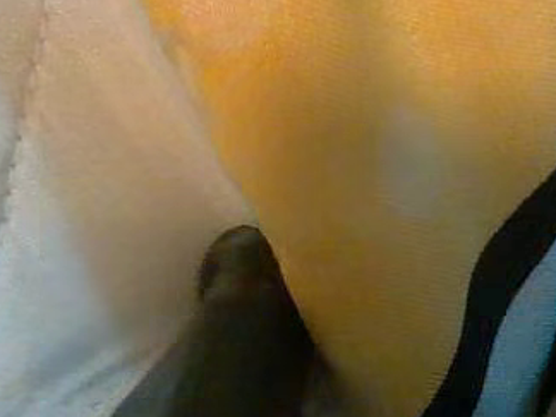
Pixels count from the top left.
The estimated depth of point (549, 98) from the camera is 2.6 inches.
Seen from the camera, point (429, 289) lies at a depth of 2.7 inches.
The vector from point (211, 206) to point (549, 98) has a length of 1.7 inches.
Along the camera's viewing axis, point (426, 155) is 2.6 inches out.
